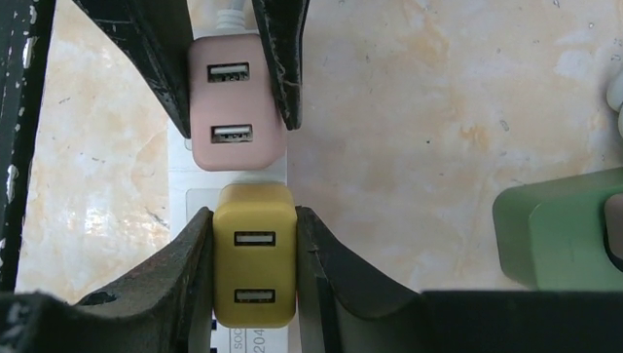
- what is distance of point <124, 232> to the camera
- About 200 mm.
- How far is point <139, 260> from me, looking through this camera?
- About 202 mm.
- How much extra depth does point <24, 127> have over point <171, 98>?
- About 74 mm.
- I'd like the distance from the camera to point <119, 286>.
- About 78 mm.
